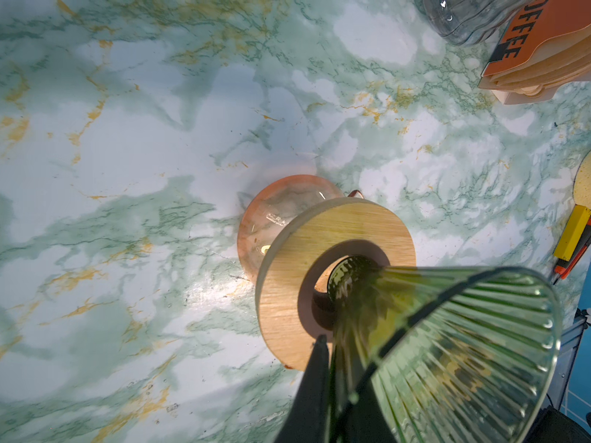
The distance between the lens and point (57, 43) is 159 mm.
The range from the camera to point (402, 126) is 231 mm.
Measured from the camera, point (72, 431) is 230 mm away.
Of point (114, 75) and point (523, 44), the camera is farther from point (523, 44).
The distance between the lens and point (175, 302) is 222 mm.
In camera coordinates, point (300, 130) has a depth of 207 mm.
